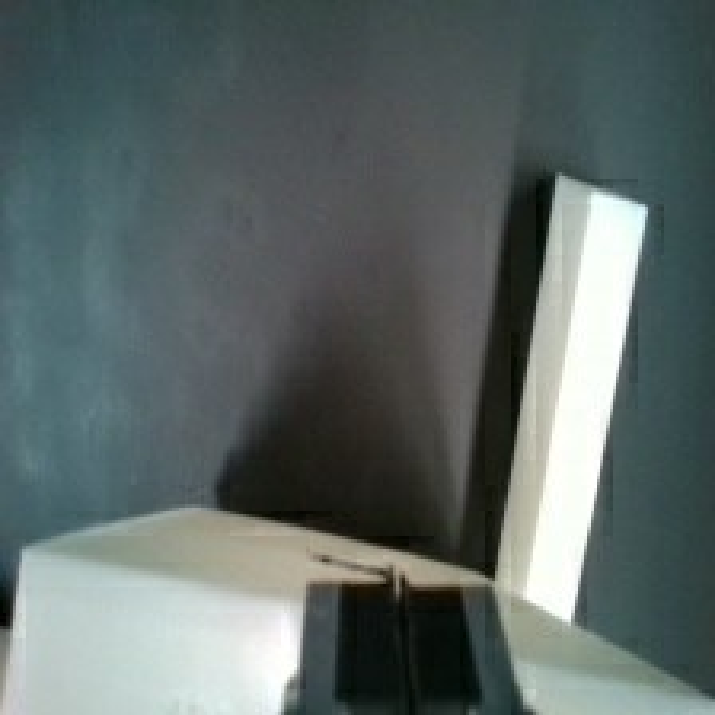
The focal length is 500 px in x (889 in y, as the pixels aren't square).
Estimate how far from the lens the spot at pixel <454, 132> is. In mm, please. A rough figure will do.
197 mm
Kindly provide the distance between the spot at pixel <435, 186> and the spot at pixel <633, 400>. In mm, please. A rough figure will do.
102 mm
What distance separates the spot at pixel <697, 173> from the camera, in mm? A rough figure will do.
203 mm
Determine whether the spot at pixel <266, 346> is located at a distance greater than 300 mm from the camera.
No
What distance separates the spot at pixel <435, 186> from the camera, in mm? A rough figure will do.
200 mm
How far off is the spot at pixel <55, 298> from whoever took this picture, in mm? A rough figure will do.
202 mm
what depth is the spot at pixel <84, 218> at
In mm, please. A rough figure will do.
197 mm
From this vantage point, how far off is the spot at pixel <633, 400>, in mm? A rough figure will do.
218 mm
